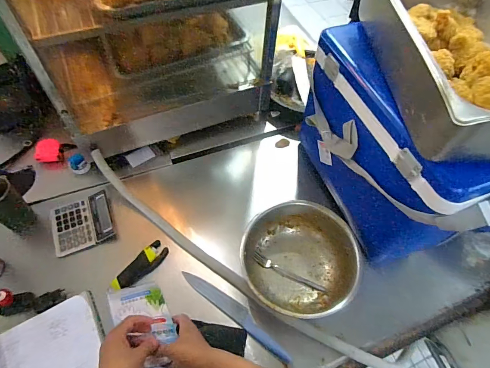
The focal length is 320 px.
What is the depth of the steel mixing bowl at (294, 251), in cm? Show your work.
Edges: (240, 259), (360, 259)
True size across the line of sight ≈ 29.4 cm
Apparent size = 360 - 240 = 120 px
Depth = focal length * true size / apparent size = 320 * 29.4 / 120 = 78.4 cm
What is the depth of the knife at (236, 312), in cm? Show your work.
Edges: (184, 271), (291, 363)
True size across the line of sight ≈ 33.4 cm
Apparent size = sqrt((291 - 184)^2 + (363 - 271)^2) = 141 px
Depth = focal length * true size / apparent size = 320 * 33.4 / 141 = 75.8 cm
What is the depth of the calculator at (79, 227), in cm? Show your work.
Edges: (52, 235), (112, 213)
True size across the line of sight ≈ 17.0 cm
Apparent size = sqrt((112 - 52)^2 + (235 - 213)^2) = 64 px
Depth = focal length * true size / apparent size = 320 * 17.0 / 64 = 85.0 cm
